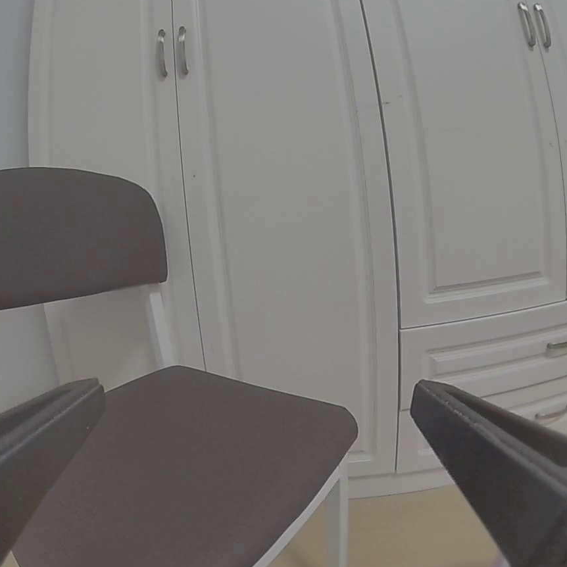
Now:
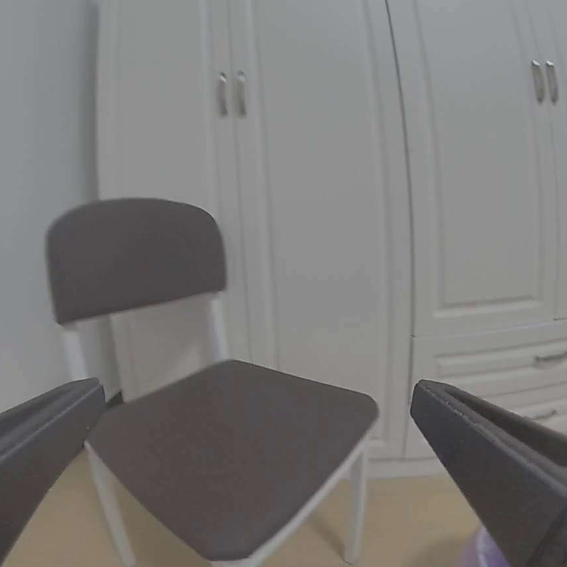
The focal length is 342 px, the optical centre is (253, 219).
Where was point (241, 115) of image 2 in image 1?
[183, 75]
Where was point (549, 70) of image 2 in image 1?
[538, 14]
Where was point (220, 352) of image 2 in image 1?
[163, 357]
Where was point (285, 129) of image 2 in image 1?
[233, 87]
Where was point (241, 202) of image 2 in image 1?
[185, 176]
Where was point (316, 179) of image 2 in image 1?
[272, 143]
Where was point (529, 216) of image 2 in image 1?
[528, 177]
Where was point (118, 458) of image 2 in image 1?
hidden
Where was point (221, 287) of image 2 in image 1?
[162, 277]
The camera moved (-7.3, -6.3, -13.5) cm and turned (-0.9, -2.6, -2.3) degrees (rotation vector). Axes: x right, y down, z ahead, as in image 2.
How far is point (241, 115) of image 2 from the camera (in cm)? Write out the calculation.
Match in image 1: (183, 75)
Lens distortion: too large to triangulate
Depth by eye ≈ 80.6 cm
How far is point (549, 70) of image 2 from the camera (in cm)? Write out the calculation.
Match in image 1: (538, 14)
Lens distortion: too large to triangulate
Depth by eye ≈ 65.1 cm
